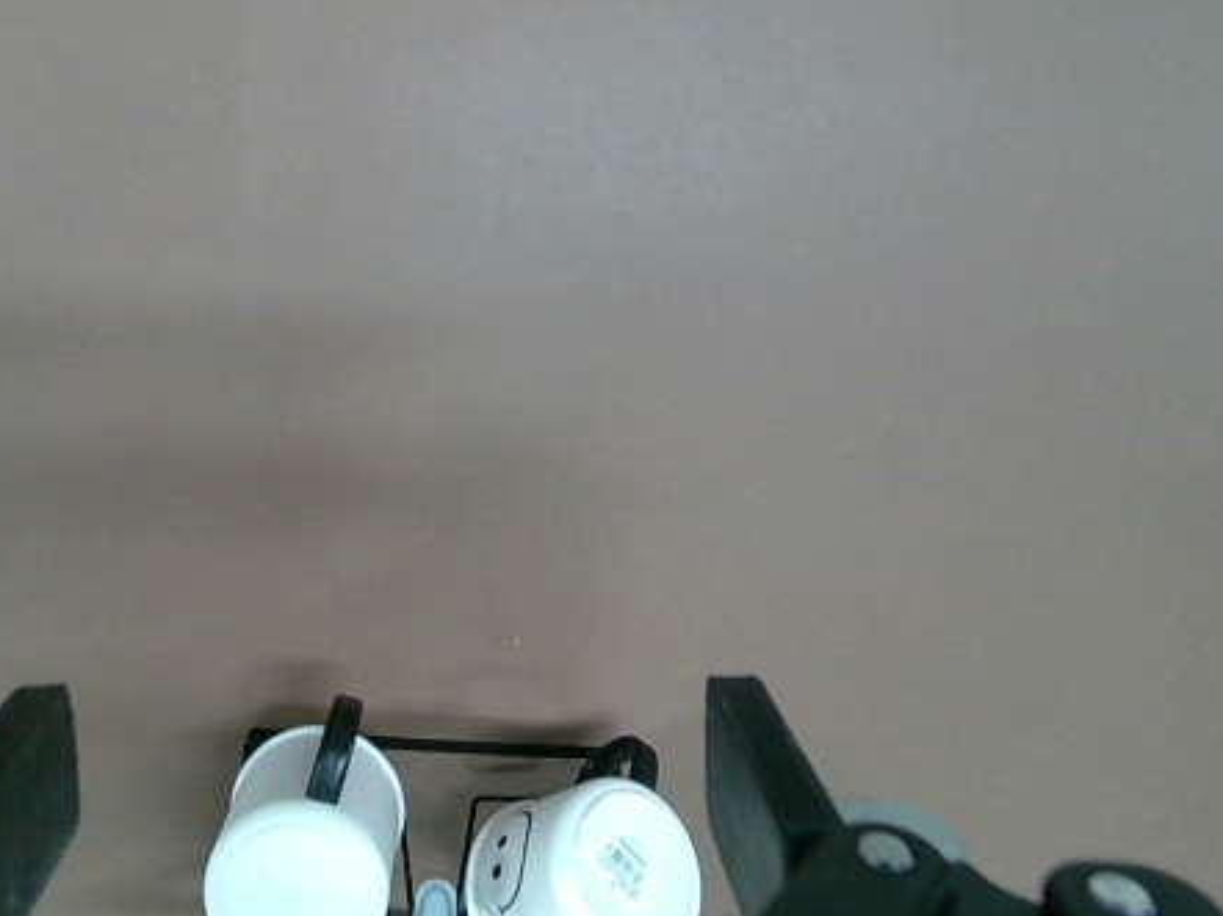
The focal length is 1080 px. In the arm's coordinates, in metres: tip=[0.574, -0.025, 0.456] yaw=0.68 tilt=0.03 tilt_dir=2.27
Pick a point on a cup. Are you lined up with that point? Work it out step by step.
Cup: at (300, 864)
Going straight down, the gripper lands at: (438, 347)
Error right in the image ≈ -0.064 m
Error up in the image ≈ -0.224 m
Image right, in the arm's axes = (cos(yaw), sin(yaw)) = (cos(0.68), sin(0.68)) = (0.778, 0.629)
Image up, in the arm's axes = (-sin(yaw), cos(yaw)) = (-0.629, 0.778)
Move = error right · image right + error up · image up = -0.064 · (0.778, 0.629) + (-0.224) · (-0.629, 0.778) = (0.091, -0.215) m
New position = tip + move = (0.574, -0.025) + (0.091, -0.215) = (0.665, -0.240) m
Distance to move = √(0.091² + (-0.215)²) = 0.233 m
Lined up (within 0.02 m)? 0.233 ≥ 0.02, so no
